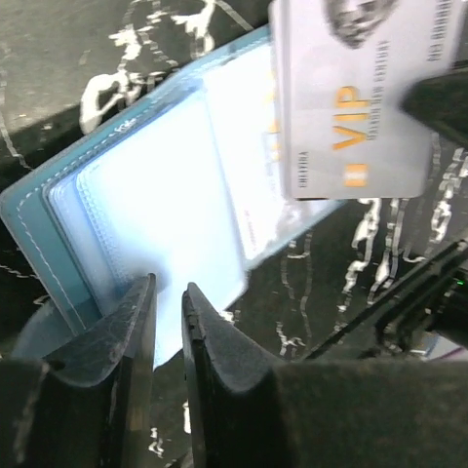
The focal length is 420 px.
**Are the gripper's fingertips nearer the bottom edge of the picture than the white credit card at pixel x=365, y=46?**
Yes.

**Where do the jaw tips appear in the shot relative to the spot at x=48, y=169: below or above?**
In the shot, the jaw tips are below the spot at x=48, y=169.

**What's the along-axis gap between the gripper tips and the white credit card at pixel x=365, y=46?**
It's 65 millimeters.

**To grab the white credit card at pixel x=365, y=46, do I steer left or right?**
Right, as far as I can tell.

